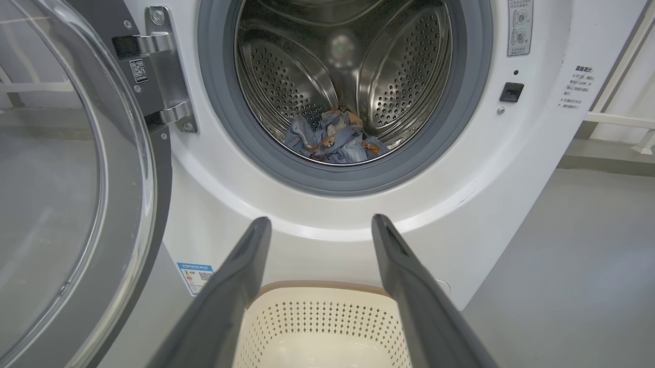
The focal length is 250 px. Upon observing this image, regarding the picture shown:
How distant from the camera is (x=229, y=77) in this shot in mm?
280

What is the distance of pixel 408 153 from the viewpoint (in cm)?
33.0

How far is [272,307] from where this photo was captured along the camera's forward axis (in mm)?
423

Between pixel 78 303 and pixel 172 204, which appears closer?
pixel 78 303

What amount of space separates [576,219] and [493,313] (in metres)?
0.542

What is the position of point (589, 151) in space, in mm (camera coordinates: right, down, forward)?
(1109, -139, 1024)

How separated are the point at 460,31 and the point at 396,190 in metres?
0.201

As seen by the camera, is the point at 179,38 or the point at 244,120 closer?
the point at 179,38

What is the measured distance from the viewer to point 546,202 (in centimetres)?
83.7

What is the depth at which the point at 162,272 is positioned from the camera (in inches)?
21.61

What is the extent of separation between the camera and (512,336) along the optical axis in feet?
1.556

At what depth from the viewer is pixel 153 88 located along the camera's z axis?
23.9cm

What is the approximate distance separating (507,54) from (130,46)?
355 millimetres

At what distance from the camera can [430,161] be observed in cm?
32.5

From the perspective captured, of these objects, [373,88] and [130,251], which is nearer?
[130,251]

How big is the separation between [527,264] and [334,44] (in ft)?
2.284

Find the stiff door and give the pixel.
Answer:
[60,179]

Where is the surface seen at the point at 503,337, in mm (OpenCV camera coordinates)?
(333, 291, 472)
